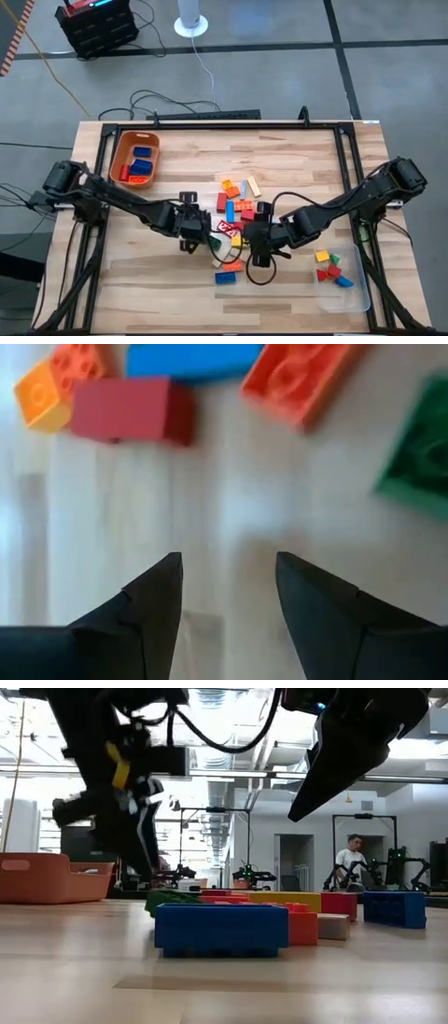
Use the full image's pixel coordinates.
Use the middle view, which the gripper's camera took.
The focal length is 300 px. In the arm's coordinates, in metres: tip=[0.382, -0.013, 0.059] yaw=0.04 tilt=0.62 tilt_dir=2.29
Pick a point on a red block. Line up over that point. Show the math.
Red block: at (132, 409)
Spot straight below the gripper: (260, 562)
Gap right in the picture ≈ -0.051 m
Gap up in the picture ≈ 0.075 m
Picture right, in the arm's axes = (cos(yaw), sin(yaw)) = (cos(0.04), sin(0.04)) = (0.999, 0.040)
Picture up, in the arm's axes = (-sin(yaw), cos(yaw)) = (-0.040, 0.999)
Move = gap right × picture right + gap up × picture up = -0.051 × (0.999, 0.040) + 0.075 × (-0.040, 0.999) = (-0.054, 0.073) m
Goal = tip + move = (0.382, -0.013) + (-0.054, 0.073) = (0.328, 0.060) m
Distance to move = √((-0.054)² + 0.073²) = 0.091 m
Lined up already (within 0.02 m)? 0.091 ≥ 0.02, so no
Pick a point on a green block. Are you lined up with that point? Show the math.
Green block: at (439, 461)
Spot straight below the gripper: (260, 562)
Gap right in the picture ≈ 0.073 m
Gap up in the picture ≈ 0.037 m
Picture right, in the arm's axes = (cos(yaw), sin(yaw)) = (cos(0.04), sin(0.04)) = (0.999, 0.040)
Picture up, in the arm's axes = (-sin(yaw), cos(yaw)) = (-0.040, 0.999)
Move = gap right × picture right + gap up × picture up = 0.073 × (0.999, 0.040) + 0.037 × (-0.040, 0.999) = (0.071, 0.040) m
Goal = tip + move = (0.382, -0.013) + (0.071, 0.040) = (0.453, 0.027) m
Distance to move = √(0.071² + 0.040²) = 0.081 m
Lined up (within 0.02 m)? 0.081 ≥ 0.02, so no
